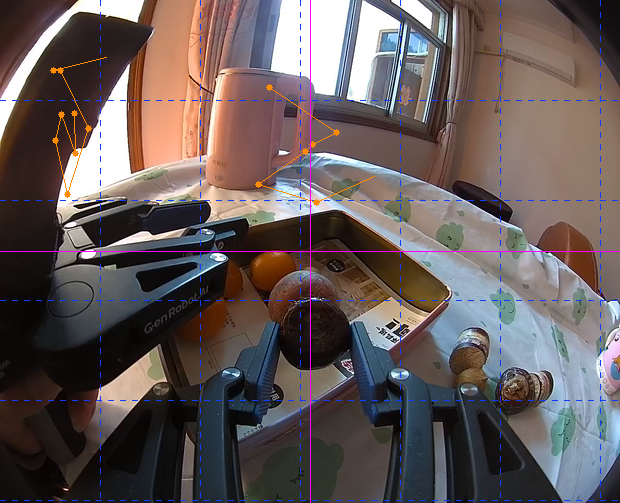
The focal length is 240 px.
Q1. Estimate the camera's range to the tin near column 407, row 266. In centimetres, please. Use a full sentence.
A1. The z-distance from the camera to the tin near column 407, row 266 is 20.0 cm.

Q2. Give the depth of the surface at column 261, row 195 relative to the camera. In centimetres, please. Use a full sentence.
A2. The picture puts the surface at column 261, row 195 at a depth of 36.4 cm.

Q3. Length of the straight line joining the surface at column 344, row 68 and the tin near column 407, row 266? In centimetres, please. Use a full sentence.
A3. distance from the surface at column 344, row 68 to the tin near column 407, row 266 is roughly 145.6 cm

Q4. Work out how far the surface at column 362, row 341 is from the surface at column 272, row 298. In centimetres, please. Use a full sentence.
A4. Between the surface at column 362, row 341 and the surface at column 272, row 298, the distance is 7.4 cm.

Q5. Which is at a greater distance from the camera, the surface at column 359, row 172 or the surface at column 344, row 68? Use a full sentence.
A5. Between the surface at column 359, row 172 and the surface at column 344, row 68, the one lying at greater depth is the surface at column 344, row 68.

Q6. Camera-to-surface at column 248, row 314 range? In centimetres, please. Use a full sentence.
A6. The camera is separated from the surface at column 248, row 314 by 18.0 cm.

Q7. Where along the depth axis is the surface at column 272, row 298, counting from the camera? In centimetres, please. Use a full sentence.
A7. Measured from the camera, the surface at column 272, row 298 is 15.4 cm away.

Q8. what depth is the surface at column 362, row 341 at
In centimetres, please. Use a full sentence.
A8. The range from the camera to the surface at column 362, row 341 is 9.9 cm.

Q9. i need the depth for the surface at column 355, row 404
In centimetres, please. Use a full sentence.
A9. The distance from the camera to the surface at column 355, row 404 is 13.4 cm.

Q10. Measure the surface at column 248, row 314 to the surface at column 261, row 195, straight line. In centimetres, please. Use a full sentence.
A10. The surface at column 248, row 314 and the surface at column 261, row 195 sit about 24.1 cm from each other.

